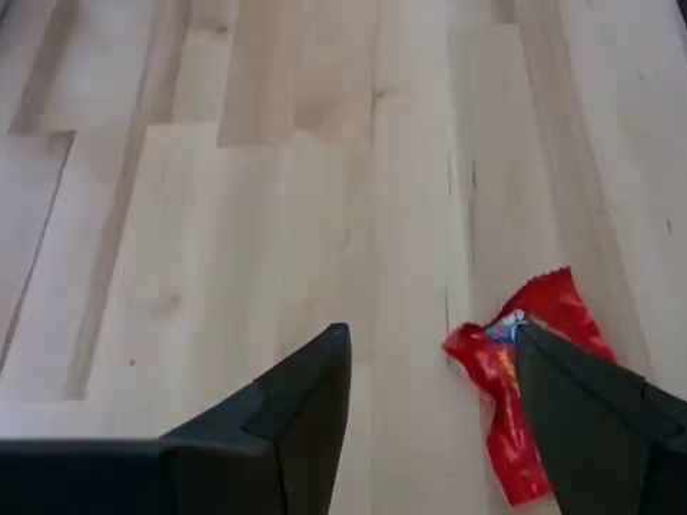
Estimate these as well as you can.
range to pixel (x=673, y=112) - 9 inches.
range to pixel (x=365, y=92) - 11 inches.
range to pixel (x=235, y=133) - 11 inches.
